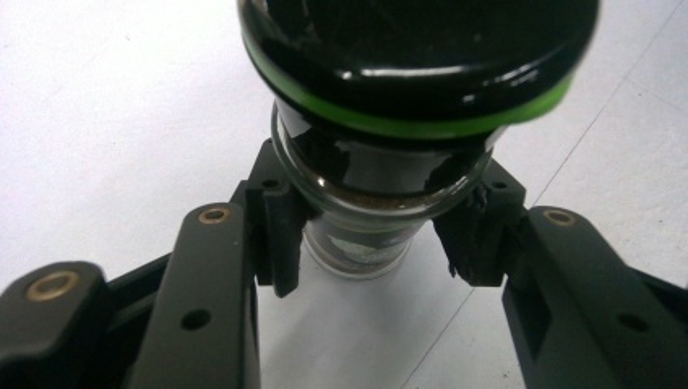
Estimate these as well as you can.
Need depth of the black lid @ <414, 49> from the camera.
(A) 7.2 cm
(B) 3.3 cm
(B)
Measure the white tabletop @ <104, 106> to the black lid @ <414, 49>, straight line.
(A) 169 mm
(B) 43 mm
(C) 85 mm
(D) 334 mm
(A)
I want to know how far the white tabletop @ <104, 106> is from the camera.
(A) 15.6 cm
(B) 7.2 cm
(A)
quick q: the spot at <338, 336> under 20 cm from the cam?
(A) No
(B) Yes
(B)
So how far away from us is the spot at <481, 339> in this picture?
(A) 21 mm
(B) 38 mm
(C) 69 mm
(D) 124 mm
(D)
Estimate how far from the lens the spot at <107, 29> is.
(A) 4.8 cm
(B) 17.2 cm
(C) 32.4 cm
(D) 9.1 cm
(B)
